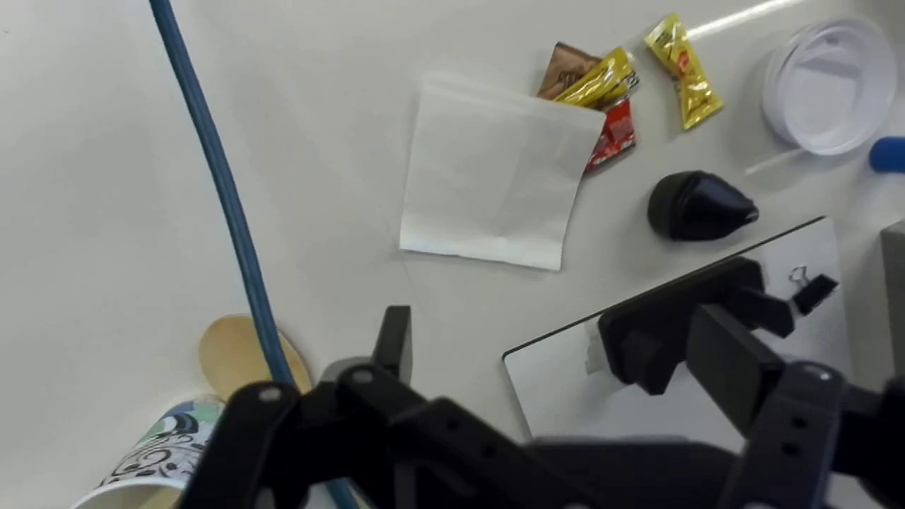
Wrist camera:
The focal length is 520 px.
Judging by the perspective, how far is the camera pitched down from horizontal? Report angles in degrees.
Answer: 73°
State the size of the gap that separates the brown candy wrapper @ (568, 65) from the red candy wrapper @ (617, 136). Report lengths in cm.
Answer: 3 centimeters
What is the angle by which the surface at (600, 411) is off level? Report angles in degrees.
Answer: 2°
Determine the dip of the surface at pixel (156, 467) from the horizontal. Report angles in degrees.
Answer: 79°
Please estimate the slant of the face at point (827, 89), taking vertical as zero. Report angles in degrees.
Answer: 89°
